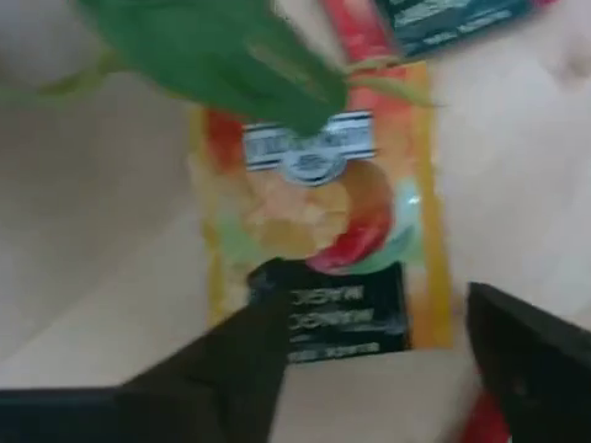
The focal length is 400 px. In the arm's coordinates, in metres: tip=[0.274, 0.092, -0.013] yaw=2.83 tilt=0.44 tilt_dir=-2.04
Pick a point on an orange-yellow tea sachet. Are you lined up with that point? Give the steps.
Orange-yellow tea sachet: pixel (315, 234)
Spot straight below the gripper: (375, 295)
Gap right in the picture ~ -0.016 m
Gap up in the picture ~ 0.017 m
Picture right, in the arm's axes = (cos(yaw), sin(yaw)) = (cos(2.83), sin(2.83)) = (-0.952, 0.307)
Picture up, in the arm's axes = (-sin(yaw), cos(yaw)) = (-0.307, -0.952)
Move = gap right * picture right + gap up * picture up = -0.016 * (-0.952, 0.307) + 0.017 * (-0.307, -0.952) = (0.010, -0.021) m
Target = tip + move = (0.274, 0.092) + (0.010, -0.021) = (0.284, 0.071) m
Distance to move = sqrt(0.010**2 + (-0.021)**2) = 0.023 m
Lined up (within 0.02 m)? 0.023 >= 0.02, so no
